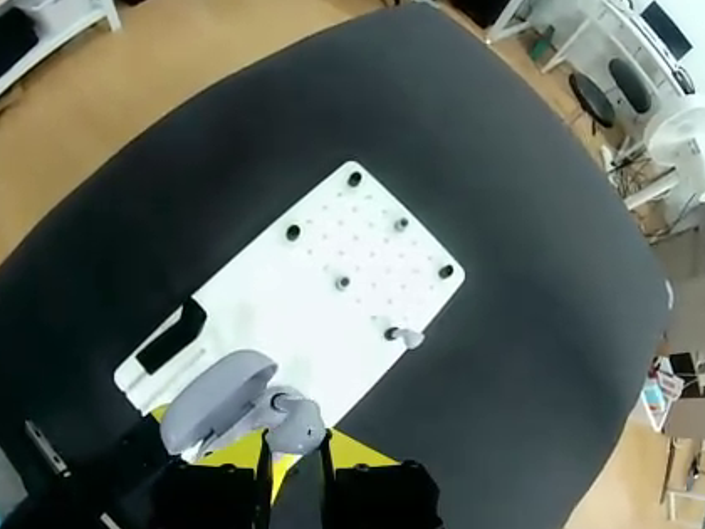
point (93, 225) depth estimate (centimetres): 26.9
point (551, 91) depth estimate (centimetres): 175.2
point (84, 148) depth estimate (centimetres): 101.2
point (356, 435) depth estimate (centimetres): 27.8
